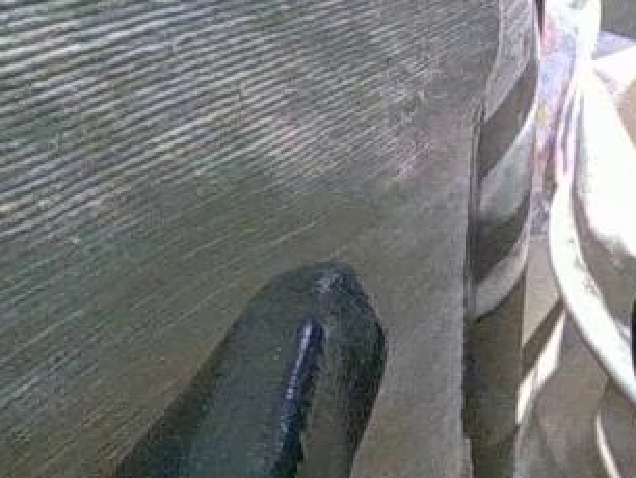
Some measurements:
(1) From where the camera is, is point (30, 1) the more distant one compared to point (254, 183)? Yes or no?
Solution: No.
(2) From where the camera is, is point (113, 111) the more distant one compared to point (283, 127)? Yes or no?
Solution: No.
(3) From where the camera is, is point (194, 146) the more distant one compared to point (462, 202)? Yes or no?
Solution: No.
(4) Say the depth of point (449, 291). Use inches. Roughly is fine.
Solution: 10 in.
